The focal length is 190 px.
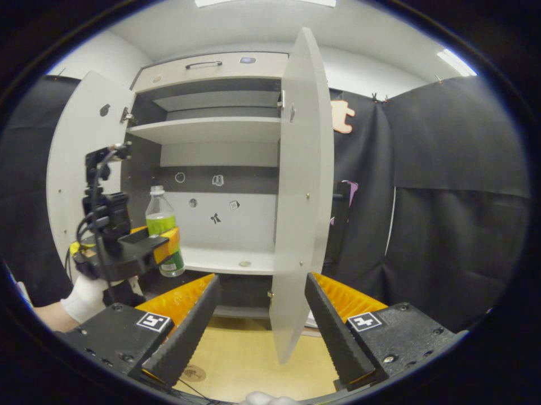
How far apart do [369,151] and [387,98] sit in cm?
49.7

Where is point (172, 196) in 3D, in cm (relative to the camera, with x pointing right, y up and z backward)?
(-39.0, 3.2, -64.6)

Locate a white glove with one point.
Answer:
[84, 298]

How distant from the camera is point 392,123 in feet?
2.643

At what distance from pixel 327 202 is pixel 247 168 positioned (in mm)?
511

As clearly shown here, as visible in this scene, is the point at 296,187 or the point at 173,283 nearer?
the point at 296,187

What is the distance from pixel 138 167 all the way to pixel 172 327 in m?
0.609

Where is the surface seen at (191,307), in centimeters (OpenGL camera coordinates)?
(-4.9, -7.5, -8.8)

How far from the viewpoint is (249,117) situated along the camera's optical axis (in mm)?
407

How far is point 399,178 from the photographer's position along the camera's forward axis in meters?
0.827

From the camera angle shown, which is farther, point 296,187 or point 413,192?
point 413,192

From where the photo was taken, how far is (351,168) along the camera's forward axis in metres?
0.905

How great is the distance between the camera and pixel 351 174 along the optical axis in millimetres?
910

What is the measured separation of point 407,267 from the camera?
2.408 feet

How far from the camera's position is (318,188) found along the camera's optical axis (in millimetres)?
182

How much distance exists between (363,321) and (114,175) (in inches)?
23.14

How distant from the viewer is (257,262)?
1.633ft
